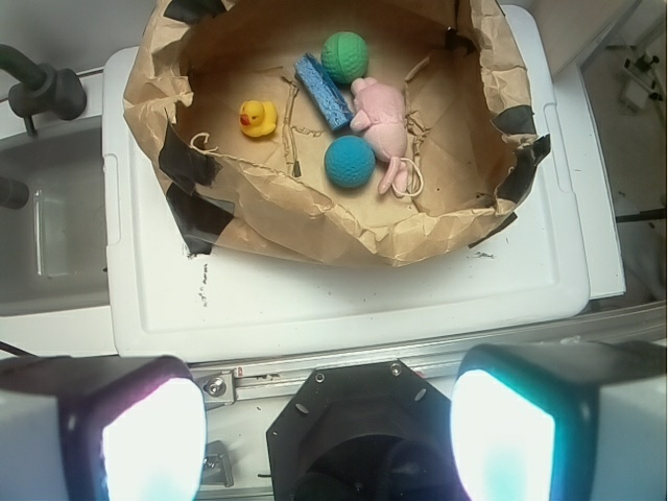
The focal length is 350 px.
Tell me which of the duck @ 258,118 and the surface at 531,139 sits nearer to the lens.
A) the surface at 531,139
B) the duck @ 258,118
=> A
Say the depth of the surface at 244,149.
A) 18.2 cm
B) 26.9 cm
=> B
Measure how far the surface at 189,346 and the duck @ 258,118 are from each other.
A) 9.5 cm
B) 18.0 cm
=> B
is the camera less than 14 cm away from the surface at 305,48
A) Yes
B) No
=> B
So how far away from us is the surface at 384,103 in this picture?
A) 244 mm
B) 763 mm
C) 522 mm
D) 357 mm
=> A
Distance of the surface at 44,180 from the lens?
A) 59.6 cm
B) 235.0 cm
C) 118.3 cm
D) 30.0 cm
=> D
